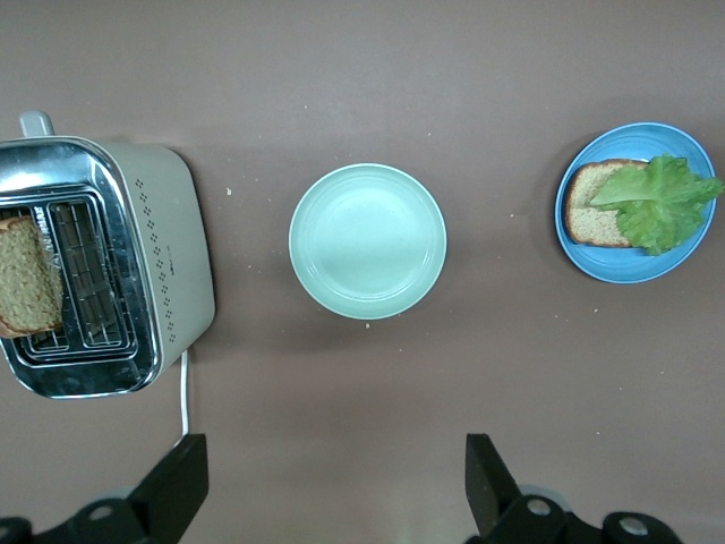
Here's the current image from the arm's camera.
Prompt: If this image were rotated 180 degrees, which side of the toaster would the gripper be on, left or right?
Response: left

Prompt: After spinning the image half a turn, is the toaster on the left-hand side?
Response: no

